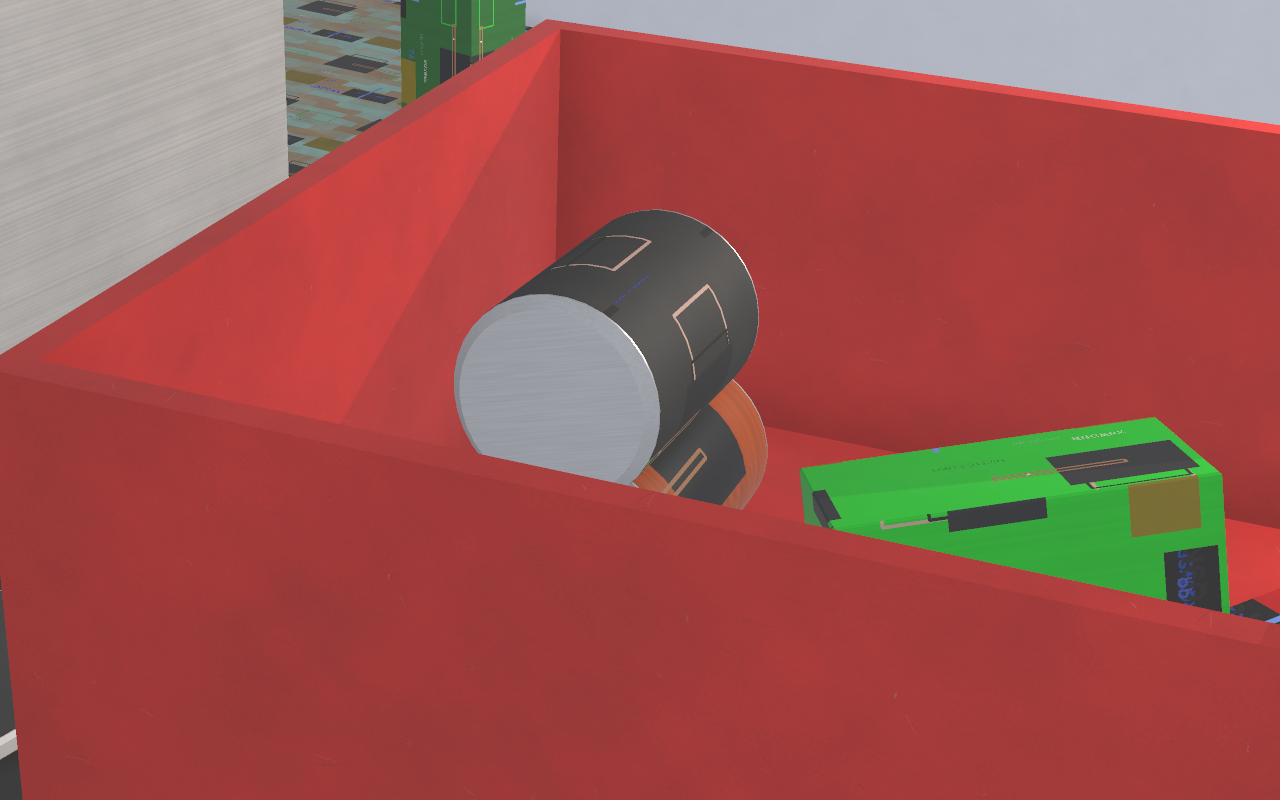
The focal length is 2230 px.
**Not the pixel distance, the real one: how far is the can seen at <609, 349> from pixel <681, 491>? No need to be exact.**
Going straight from the can seen at <609, 349> to pixel <681, 491> covers 0.10 meters.

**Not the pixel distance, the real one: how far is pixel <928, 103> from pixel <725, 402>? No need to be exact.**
Going straight from pixel <928, 103> to pixel <725, 402> covers 0.15 meters.

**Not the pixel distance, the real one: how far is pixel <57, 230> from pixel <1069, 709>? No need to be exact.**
Going straight from pixel <57, 230> to pixel <1069, 709> covers 0.83 meters.

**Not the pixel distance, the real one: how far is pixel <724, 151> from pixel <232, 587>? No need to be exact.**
Going straight from pixel <724, 151> to pixel <232, 587> covers 0.39 meters.

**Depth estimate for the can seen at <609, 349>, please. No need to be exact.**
Looking through the camera, the can seen at <609, 349> is about 0.72 meters away.

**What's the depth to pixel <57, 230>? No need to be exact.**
From the look of it, pixel <57, 230> is 1.23 meters from the camera.

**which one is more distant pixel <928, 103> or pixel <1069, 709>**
When pixel <928, 103> and pixel <1069, 709> are compared by camera distance, the farther is pixel <928, 103>.

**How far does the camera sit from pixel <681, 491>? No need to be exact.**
The scene depth at pixel <681, 491> is 0.80 meters.

